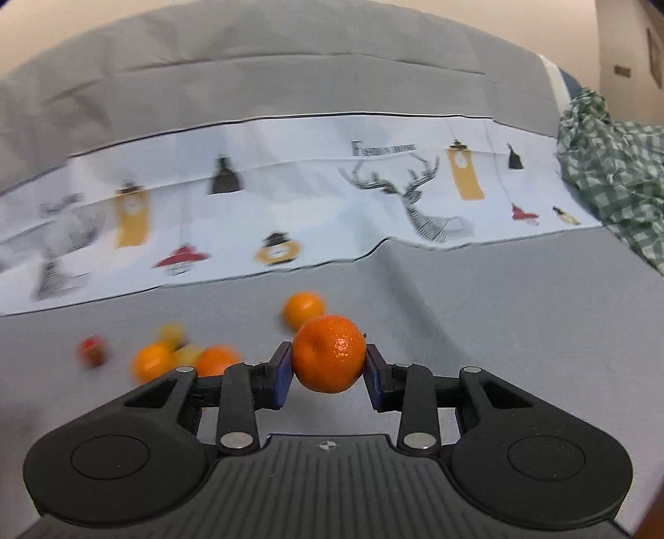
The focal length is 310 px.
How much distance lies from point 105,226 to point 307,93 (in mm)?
426

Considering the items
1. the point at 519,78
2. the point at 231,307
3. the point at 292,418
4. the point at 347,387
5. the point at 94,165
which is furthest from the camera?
the point at 519,78

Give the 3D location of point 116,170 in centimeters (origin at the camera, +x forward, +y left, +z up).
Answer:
(40.7, 35.4, 17.9)

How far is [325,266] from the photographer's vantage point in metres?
0.377

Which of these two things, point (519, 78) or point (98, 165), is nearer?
point (98, 165)

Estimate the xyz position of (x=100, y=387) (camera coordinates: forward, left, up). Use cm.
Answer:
(21.8, 21.3, -10.2)

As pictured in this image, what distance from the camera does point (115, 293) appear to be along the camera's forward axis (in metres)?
0.336

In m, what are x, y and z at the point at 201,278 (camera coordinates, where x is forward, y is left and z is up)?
(0.363, 0.159, -0.001)

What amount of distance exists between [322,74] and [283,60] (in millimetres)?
77

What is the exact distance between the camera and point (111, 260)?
0.393 m

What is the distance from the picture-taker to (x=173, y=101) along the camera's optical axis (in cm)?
41.2

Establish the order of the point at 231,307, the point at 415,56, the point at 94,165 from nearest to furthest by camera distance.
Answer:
1. the point at 231,307
2. the point at 94,165
3. the point at 415,56

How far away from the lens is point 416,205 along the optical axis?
1.638 ft

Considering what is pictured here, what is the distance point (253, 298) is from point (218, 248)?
5.17 inches

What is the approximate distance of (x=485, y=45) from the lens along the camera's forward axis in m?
0.554

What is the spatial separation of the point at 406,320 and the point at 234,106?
442mm

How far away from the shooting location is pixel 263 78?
45.7cm

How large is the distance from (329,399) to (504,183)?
0.581 meters

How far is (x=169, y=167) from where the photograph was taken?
0.446 m

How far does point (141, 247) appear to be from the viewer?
0.419 m

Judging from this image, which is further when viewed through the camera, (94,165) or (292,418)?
(94,165)

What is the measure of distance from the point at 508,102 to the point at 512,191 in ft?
0.860

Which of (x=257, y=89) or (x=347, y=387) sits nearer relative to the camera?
(x=347, y=387)
